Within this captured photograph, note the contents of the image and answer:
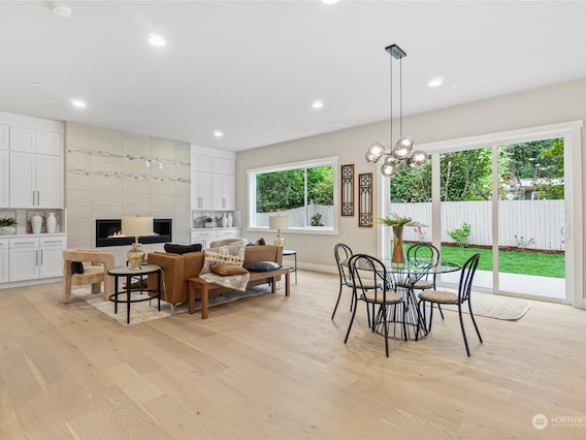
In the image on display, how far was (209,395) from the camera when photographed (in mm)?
2138

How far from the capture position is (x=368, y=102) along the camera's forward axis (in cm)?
499

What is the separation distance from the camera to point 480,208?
5.13 meters

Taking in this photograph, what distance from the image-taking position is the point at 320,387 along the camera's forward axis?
227cm

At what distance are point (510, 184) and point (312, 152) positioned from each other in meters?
3.72

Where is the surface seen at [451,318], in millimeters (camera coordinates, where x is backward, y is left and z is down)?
(-3852, -1861, 1163)

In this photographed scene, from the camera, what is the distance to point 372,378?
7.92ft

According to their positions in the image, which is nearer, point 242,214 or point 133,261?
point 133,261

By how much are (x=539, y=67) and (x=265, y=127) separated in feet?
13.9

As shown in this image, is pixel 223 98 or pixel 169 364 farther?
pixel 223 98

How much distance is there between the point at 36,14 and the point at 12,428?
10.5 ft

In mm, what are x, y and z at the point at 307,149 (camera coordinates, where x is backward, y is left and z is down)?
(-7230, -325, -1601)

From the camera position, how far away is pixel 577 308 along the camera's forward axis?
4.29 meters

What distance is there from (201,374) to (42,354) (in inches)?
59.5

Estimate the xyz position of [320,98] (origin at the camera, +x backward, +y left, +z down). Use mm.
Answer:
(-4809, -402, -1823)

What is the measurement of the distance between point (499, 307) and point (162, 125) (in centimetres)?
633

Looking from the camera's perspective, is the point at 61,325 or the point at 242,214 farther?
the point at 242,214

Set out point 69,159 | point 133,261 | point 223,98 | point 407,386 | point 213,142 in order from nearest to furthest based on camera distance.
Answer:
point 407,386 → point 133,261 → point 223,98 → point 69,159 → point 213,142

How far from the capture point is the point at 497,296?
4831mm

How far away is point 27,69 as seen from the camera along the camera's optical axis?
144 inches

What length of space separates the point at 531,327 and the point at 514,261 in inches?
63.3

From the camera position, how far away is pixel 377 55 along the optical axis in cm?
352

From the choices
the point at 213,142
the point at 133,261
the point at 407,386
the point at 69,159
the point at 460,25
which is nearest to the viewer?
the point at 407,386
